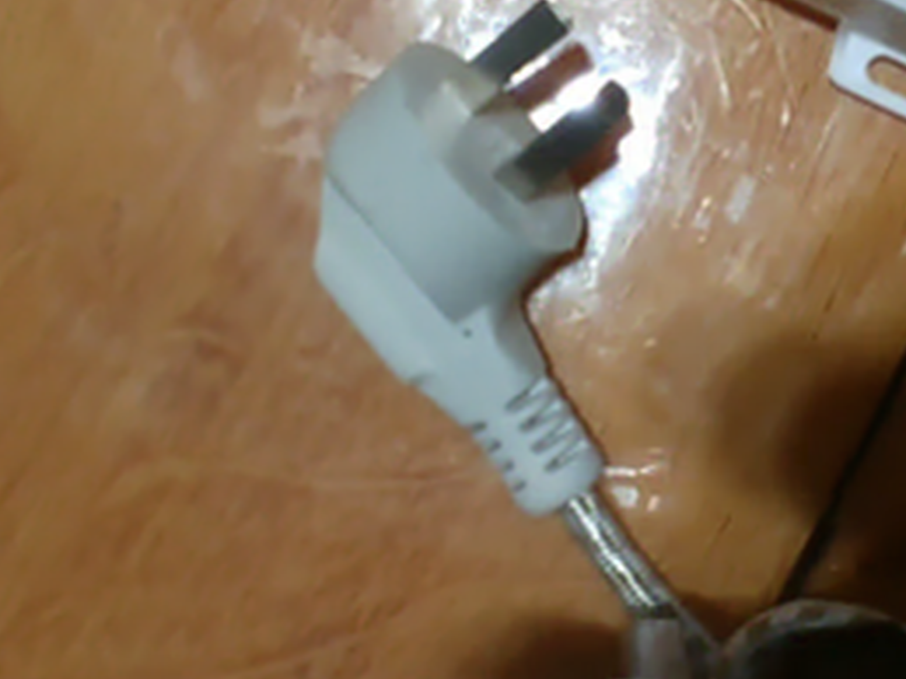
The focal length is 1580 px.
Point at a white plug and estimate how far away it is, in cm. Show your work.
Position in the image: (449, 197)
Edges: (320, 242), (557, 260)
Span in the image = √((557 − 320)² + (260 − 242)²) = 238 px
Physical span ≈ 3.4 cm
Distance = focal length × physical span ÷ span in the image = 1580 × 3.4 ÷ 238 = 22.6 cm
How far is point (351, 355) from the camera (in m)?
0.249
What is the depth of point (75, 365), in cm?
25.1
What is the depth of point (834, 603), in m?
0.241
